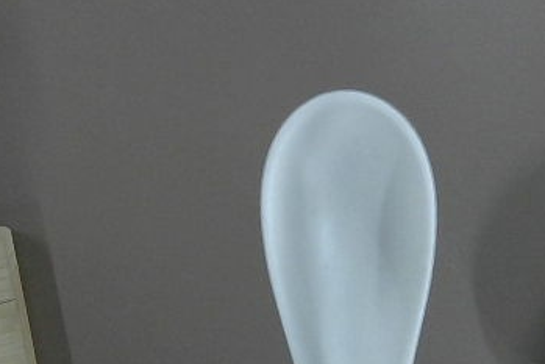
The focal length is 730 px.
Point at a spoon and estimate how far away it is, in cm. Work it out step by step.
Position in the image: (345, 183)
Opposite edges: (277, 304), (425, 304)
Span in the image = 425 - 277 = 148 px
True span ≈ 3.2 cm
Distance = focal length · true span / span in the image = 730 · 3.2 / 148 = 15.8 cm
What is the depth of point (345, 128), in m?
0.196
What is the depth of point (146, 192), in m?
0.341
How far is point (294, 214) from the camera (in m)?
0.167
